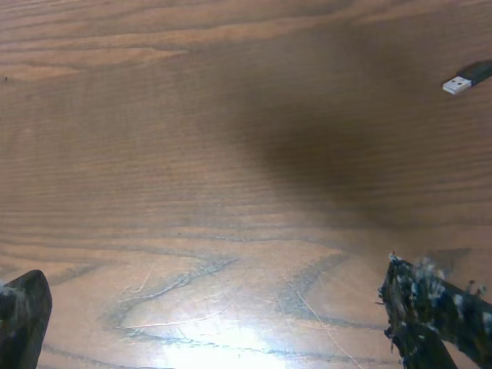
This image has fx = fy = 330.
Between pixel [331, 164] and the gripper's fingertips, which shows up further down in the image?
the gripper's fingertips
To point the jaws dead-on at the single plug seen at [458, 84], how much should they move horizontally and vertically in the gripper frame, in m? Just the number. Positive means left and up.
[-0.181, 0.037]
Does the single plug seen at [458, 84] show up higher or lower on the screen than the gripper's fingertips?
higher
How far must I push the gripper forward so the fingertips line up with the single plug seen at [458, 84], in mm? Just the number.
176
